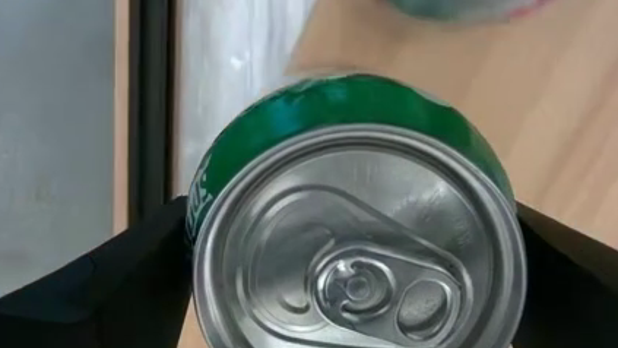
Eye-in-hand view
closer to camera: the spot at 62,81 or the green can located at 352,265?
A) the spot at 62,81
B) the green can located at 352,265
-> B)
Range to the spot at 377,104?
A) 8.0 cm
B) 5.5 cm
C) 11.7 cm
D) 3.8 cm
-> A)
Let me know the depth of the spot at 16,120.
A) 118.6 cm
B) 29.0 cm
C) 58.7 cm
-> A)
